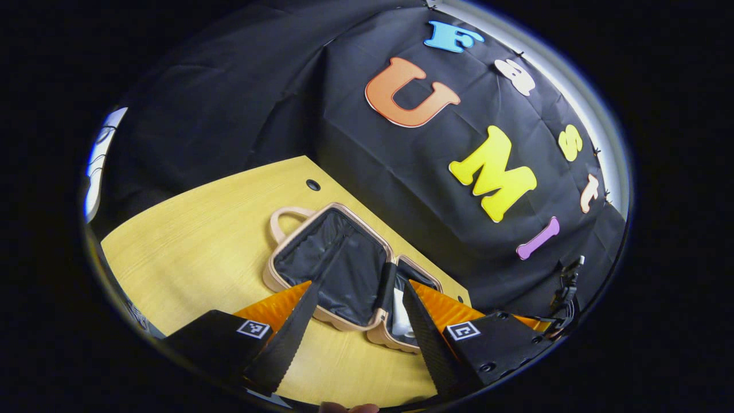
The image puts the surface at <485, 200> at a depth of 57.3cm.
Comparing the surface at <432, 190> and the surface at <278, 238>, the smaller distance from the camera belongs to the surface at <278, 238>.
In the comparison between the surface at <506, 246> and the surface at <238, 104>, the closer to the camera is the surface at <238, 104>.
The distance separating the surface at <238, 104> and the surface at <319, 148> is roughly 35.7cm.
